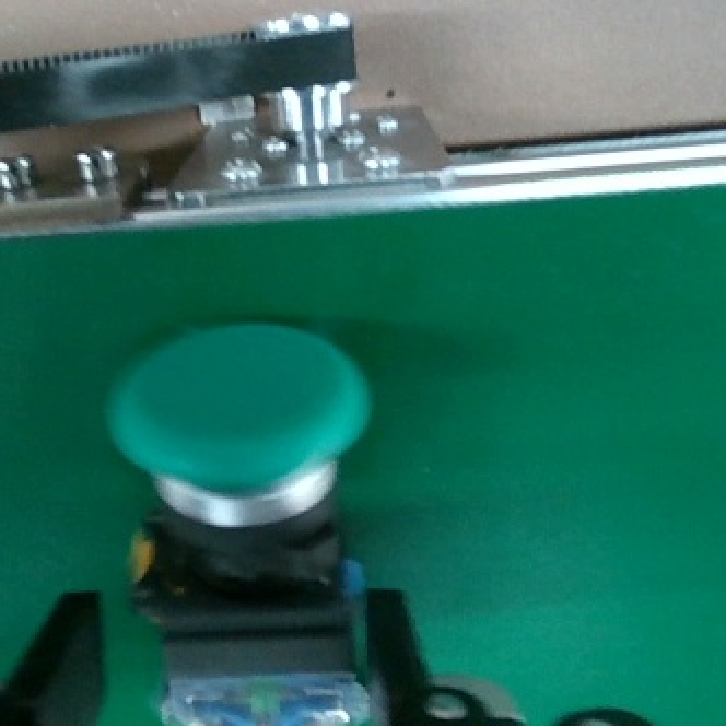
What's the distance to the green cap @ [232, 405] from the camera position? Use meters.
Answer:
about 0.140 meters
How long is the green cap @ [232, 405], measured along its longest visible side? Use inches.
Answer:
about 1.7 inches
